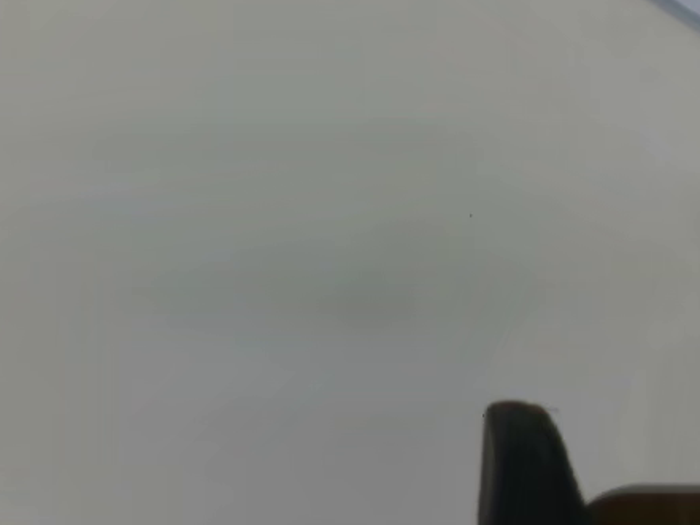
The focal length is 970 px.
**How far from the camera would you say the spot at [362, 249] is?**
I'd estimate 51.1 cm.

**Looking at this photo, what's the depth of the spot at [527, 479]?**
Depth: 10.5 cm.

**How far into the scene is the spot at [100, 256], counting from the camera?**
That's 50.9 cm.

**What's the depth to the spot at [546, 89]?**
Roughly 55.0 cm.

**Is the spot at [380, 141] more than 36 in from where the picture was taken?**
no

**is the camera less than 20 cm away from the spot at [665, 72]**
no

